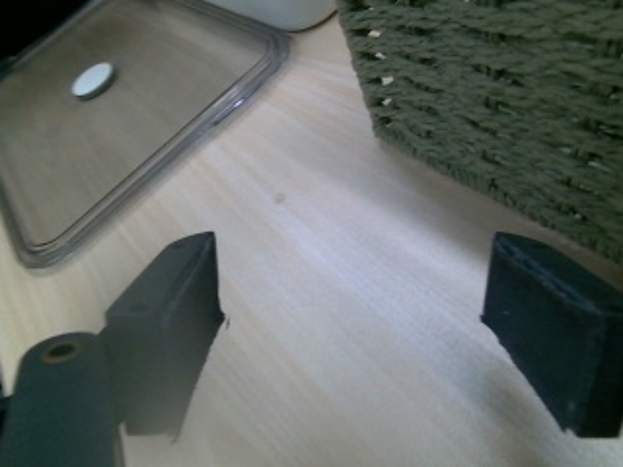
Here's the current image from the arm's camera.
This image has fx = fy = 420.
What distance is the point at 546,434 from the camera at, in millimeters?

115 millimeters

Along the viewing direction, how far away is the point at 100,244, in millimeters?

226 millimeters

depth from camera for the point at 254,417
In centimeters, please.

14.7 centimeters

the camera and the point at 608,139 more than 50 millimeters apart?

yep

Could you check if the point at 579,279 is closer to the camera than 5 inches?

yep

